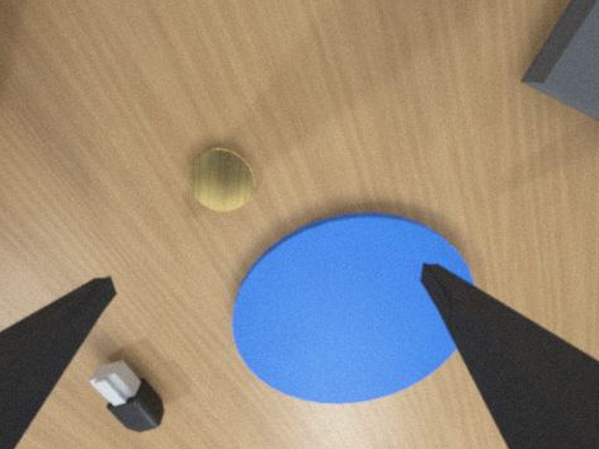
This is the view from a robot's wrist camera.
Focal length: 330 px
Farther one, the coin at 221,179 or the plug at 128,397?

The plug

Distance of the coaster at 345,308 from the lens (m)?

0.128 m

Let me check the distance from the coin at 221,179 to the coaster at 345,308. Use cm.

6.8 cm

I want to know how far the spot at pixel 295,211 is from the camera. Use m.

0.112 m

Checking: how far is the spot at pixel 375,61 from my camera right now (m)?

0.093 m

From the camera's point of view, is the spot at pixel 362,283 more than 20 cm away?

No

